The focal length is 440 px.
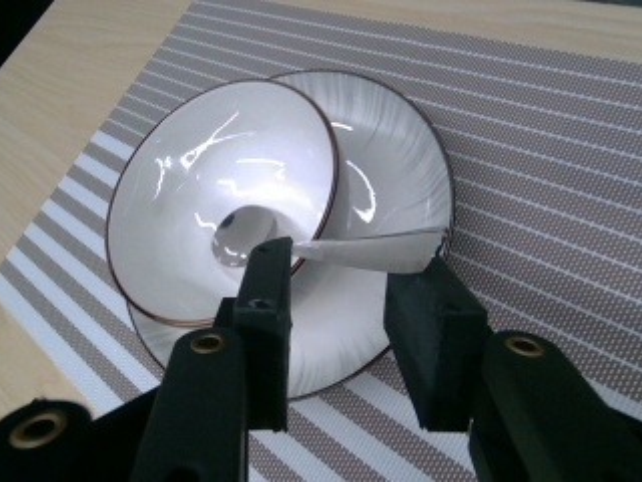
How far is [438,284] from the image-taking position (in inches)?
3.32

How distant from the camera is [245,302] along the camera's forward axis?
0.076m

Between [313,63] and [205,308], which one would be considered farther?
[313,63]

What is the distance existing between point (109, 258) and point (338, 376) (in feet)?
0.370

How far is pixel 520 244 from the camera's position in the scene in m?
0.207

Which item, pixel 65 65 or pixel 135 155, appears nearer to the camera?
pixel 135 155

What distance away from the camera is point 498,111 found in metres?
0.236

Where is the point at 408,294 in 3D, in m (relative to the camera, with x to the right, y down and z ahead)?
(0.018, 0.011, 0.090)

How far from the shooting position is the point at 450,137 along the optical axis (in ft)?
0.786

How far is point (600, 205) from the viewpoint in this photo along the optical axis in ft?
0.665

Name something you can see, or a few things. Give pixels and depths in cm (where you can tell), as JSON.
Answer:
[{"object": "spoon", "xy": [362, 248]}, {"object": "white plate", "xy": [392, 171], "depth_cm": 23.0}, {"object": "white bowl", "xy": [203, 189], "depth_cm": 21.9}]

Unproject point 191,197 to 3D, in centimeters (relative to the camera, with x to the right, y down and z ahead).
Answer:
(-6.6, -2.2, 21.8)

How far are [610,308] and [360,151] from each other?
138 mm

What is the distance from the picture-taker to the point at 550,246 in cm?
20.3

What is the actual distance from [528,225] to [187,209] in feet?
0.542

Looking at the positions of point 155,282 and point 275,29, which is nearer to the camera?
point 155,282

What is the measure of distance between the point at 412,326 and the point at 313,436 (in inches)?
5.54

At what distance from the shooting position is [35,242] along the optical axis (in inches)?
12.72
